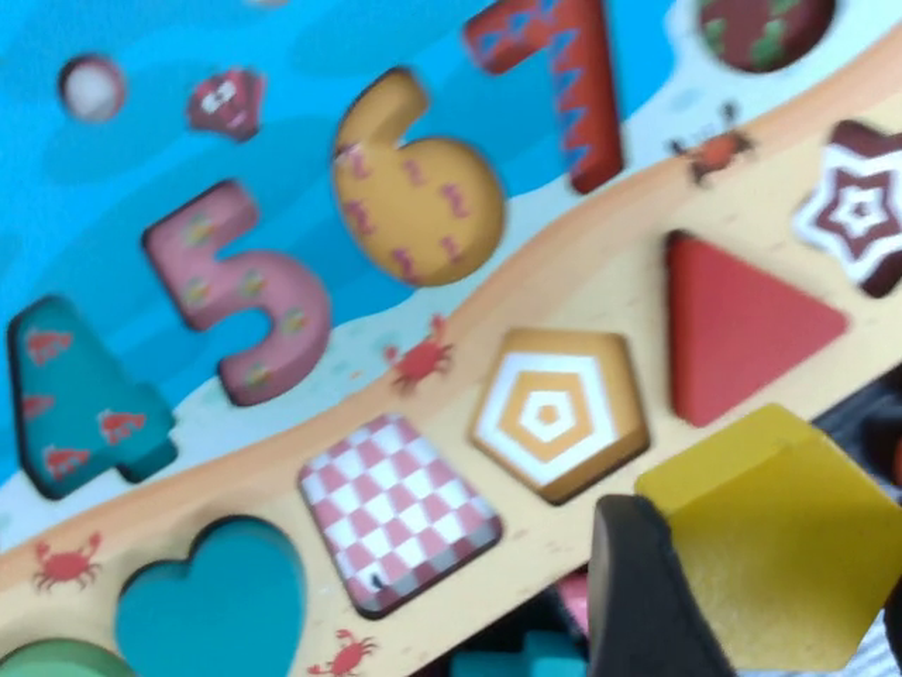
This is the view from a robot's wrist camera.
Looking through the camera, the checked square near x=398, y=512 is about eighteen centimetres away.
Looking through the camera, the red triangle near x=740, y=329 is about eighteen centimetres away.
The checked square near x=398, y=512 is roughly three centimetres across.
